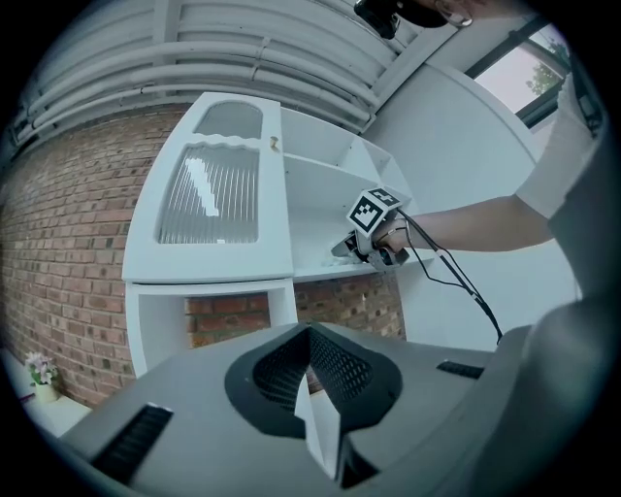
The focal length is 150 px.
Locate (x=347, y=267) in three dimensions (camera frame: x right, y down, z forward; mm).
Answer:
(85, 44, 332)

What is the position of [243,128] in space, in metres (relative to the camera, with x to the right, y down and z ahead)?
(-0.191, -0.336, 0.318)

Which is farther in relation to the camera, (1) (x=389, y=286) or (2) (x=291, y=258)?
(1) (x=389, y=286)

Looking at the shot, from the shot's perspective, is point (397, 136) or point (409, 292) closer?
point (409, 292)

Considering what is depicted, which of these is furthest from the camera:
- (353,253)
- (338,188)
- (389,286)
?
(389,286)

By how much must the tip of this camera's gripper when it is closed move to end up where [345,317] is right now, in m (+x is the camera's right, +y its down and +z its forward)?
(0.155, 0.275, 0.535)

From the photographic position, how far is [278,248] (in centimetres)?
25.8

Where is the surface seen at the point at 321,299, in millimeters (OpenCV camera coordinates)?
(45, 223, 620)

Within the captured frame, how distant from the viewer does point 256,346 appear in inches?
2.77

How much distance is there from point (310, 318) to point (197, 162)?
629 millimetres

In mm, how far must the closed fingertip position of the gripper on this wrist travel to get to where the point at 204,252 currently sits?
207

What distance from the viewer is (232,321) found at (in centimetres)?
44.4

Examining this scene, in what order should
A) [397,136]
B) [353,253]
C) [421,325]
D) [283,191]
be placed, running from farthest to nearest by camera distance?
1. [397,136]
2. [421,325]
3. [353,253]
4. [283,191]

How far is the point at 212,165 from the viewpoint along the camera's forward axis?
25.7 centimetres

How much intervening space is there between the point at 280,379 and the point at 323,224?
24.19 inches

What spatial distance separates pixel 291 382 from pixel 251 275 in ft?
0.583

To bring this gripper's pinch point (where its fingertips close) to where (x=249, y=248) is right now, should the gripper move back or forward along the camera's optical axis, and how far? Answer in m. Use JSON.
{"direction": "forward", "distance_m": 0.127}

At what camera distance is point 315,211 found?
0.652m

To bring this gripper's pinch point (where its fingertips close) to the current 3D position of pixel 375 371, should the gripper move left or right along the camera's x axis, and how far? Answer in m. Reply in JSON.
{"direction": "right", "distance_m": 0.019}

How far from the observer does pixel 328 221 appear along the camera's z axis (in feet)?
2.183

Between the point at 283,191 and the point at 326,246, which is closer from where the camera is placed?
the point at 283,191

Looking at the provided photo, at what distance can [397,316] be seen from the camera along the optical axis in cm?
80.4

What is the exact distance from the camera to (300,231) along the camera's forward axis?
0.588 metres

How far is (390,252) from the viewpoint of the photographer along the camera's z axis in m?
0.260

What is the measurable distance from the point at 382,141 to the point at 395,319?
4.777 feet

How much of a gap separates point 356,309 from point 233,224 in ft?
2.201

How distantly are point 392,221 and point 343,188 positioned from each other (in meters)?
0.333
